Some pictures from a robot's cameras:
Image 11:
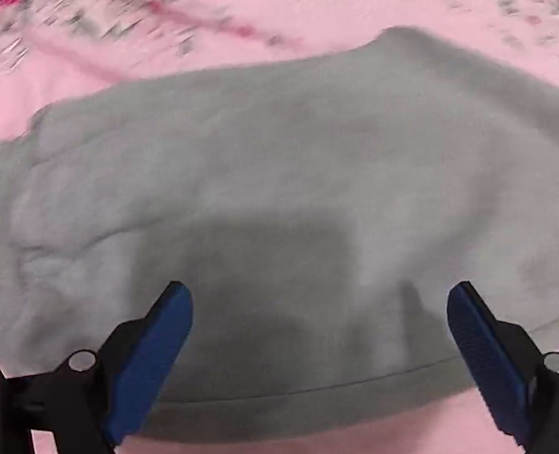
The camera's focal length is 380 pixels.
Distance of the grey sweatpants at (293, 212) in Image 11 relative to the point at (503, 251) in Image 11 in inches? 4.2
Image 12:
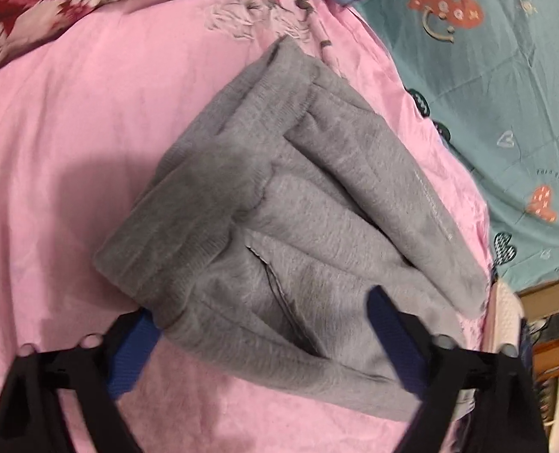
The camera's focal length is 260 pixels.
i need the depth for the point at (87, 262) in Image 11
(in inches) 5.6
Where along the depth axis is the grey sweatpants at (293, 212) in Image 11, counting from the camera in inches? 6.5
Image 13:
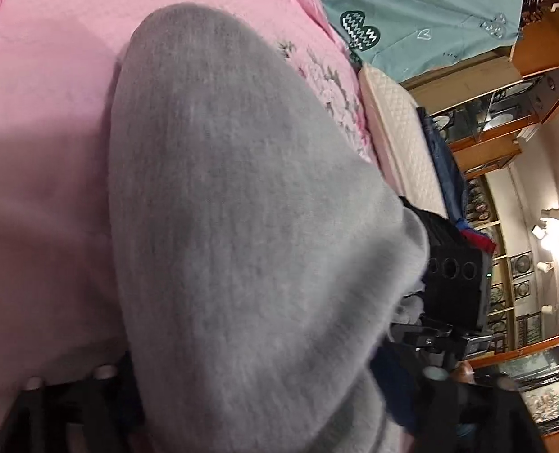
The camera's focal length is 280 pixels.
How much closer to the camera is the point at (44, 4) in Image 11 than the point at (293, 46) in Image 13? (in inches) 2.5
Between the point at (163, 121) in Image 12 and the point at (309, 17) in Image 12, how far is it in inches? 10.4
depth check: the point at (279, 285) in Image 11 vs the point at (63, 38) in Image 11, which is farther point at (63, 38) in Image 11
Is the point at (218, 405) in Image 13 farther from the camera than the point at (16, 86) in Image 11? no
